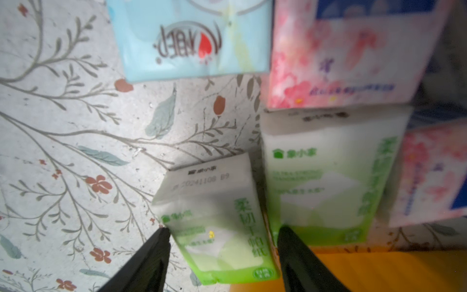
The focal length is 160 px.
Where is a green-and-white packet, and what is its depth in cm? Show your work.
Location: (217, 228)
Endpoints: (173, 238), (262, 214)
Apparent size = sqrt((262 - 173)^2 + (238 - 214)^2) = 92 px
Actual size: about 5.0 cm
Depth = focal length * actual size / apparent size = 160 * 5.0 / 92 = 8.7 cm
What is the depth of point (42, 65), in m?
0.08
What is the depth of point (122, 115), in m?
0.09
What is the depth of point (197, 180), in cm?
8.8
